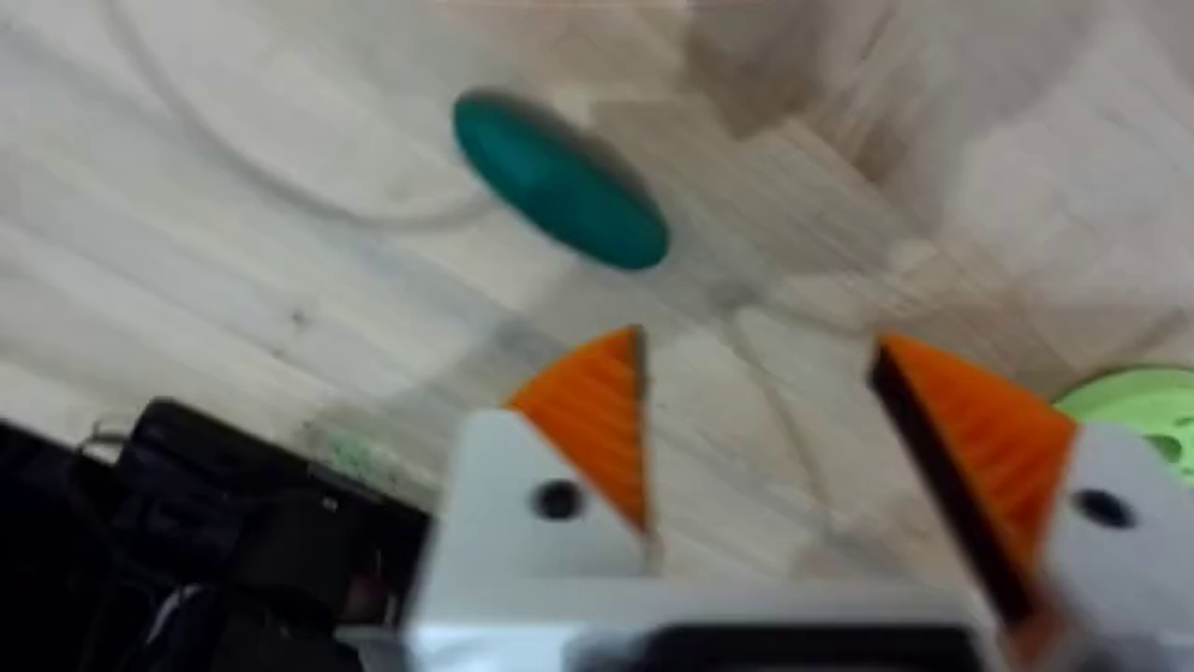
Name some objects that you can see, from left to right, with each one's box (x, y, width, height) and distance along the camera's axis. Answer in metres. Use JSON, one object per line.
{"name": "teal oval object", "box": [453, 95, 217, 176], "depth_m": 0.221}
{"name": "light green plastic object", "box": [1056, 368, 138, 119], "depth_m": 0.298}

